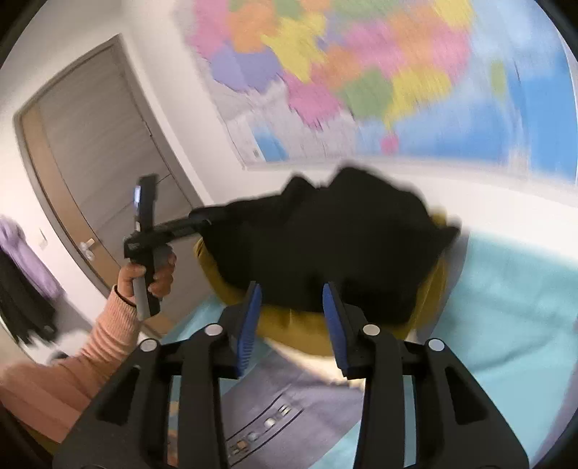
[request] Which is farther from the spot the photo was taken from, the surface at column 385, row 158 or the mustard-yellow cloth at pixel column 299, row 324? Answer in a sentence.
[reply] My answer is the surface at column 385, row 158.
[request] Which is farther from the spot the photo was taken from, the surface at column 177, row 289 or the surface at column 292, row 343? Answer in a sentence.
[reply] My answer is the surface at column 177, row 289.
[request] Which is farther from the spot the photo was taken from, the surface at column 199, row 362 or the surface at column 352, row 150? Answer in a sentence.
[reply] My answer is the surface at column 352, row 150.
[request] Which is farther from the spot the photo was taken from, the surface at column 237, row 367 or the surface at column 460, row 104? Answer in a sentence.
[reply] My answer is the surface at column 460, row 104.
